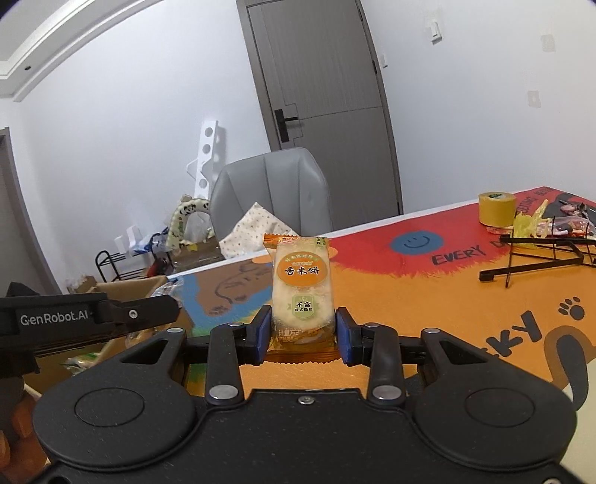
Which is more close to camera, the orange rice cracker packet near 303,282 or the grey chair near 271,185? -> The orange rice cracker packet
Could you estimate how far the box near 126,290 is from the camera? -> 30.5 centimetres
What's the camera's distance to the surface at 397,116? -> 163.5 centimetres
What distance separates the yellow tape roll near 497,208 from the camera? -> 40.8 centimetres
